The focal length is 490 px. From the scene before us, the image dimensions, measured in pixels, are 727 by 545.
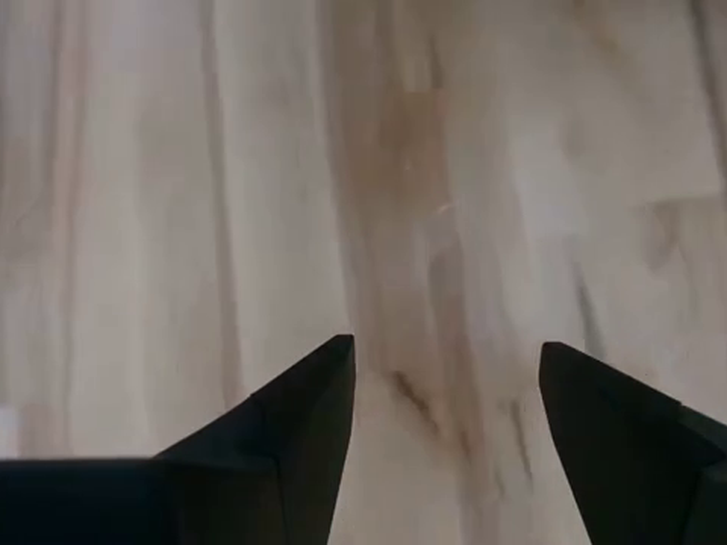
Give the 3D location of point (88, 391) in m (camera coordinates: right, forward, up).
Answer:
(-0.125, 0.233, -0.054)

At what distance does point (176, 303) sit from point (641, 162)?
22.1cm

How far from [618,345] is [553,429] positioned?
5.10 inches

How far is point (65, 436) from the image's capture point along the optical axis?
232 millimetres

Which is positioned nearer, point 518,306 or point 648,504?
point 648,504

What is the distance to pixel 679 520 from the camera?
0.058m

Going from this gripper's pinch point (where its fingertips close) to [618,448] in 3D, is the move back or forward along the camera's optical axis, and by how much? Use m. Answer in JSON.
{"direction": "back", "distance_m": 0.036}

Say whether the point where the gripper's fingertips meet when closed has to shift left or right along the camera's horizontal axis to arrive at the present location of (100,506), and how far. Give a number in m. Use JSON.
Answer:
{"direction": "left", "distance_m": 0.039}

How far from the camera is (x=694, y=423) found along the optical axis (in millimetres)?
65

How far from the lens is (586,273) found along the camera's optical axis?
0.209m

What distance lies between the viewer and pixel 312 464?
0.238 feet

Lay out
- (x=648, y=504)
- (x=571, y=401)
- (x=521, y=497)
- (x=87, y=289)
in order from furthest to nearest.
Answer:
(x=87, y=289), (x=521, y=497), (x=571, y=401), (x=648, y=504)

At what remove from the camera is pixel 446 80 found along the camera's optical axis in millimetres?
228

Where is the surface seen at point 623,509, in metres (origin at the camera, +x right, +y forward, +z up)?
(0.040, 0.071, -0.036)

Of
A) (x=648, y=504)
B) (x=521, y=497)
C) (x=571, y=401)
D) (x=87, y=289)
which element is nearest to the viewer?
(x=648, y=504)

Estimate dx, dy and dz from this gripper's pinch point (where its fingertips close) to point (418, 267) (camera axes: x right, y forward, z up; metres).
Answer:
(0.005, 0.111, 0.022)

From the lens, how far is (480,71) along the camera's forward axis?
0.226 meters

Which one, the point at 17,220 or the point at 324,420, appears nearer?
the point at 324,420

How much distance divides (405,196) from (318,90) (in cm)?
6.7

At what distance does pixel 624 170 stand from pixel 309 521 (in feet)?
0.672

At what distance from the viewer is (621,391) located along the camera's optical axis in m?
0.076

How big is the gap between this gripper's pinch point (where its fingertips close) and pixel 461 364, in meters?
0.108

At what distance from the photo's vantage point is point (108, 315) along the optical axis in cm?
23.6

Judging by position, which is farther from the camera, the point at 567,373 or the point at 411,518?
the point at 411,518

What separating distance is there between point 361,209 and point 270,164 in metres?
0.049

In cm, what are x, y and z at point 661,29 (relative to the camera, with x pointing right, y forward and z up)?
(13.9, 21.7, 11.4)

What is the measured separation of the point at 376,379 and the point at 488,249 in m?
0.076
